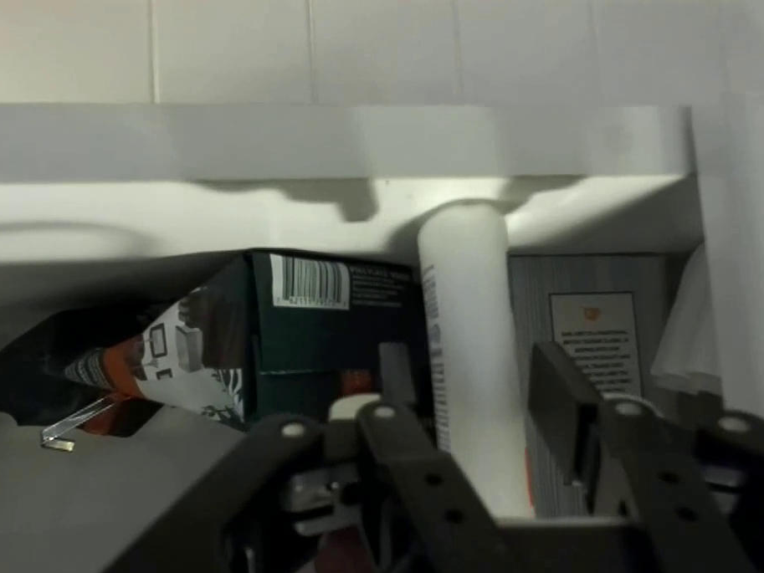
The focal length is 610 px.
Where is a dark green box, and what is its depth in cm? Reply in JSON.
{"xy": [315, 335], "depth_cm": 22.9}
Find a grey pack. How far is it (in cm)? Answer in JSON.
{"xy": [596, 335], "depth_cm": 26.5}
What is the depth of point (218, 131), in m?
0.141
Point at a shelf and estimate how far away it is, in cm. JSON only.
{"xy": [74, 205], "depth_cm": 15.3}
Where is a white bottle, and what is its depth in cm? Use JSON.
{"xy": [470, 318], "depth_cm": 19.9}
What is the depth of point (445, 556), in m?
0.078
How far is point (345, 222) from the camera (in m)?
0.188
